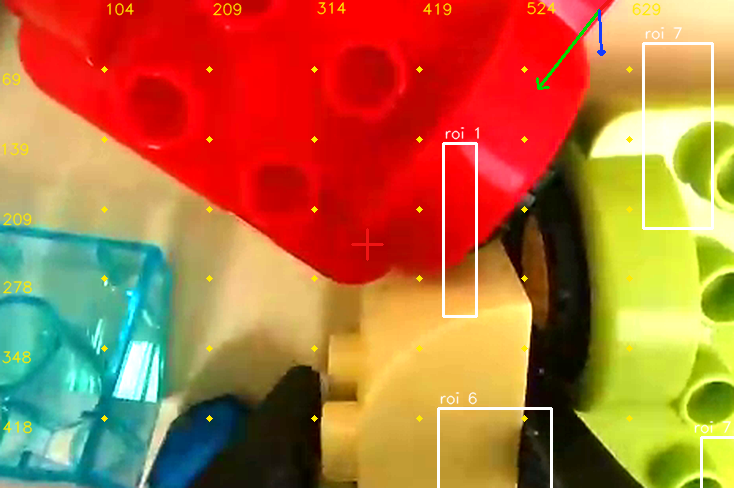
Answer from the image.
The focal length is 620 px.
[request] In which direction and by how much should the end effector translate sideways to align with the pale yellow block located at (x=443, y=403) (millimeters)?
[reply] The lateral move that lines the hand up with the pale yellow block located at (x=443, y=403) is 4 millimeters right.
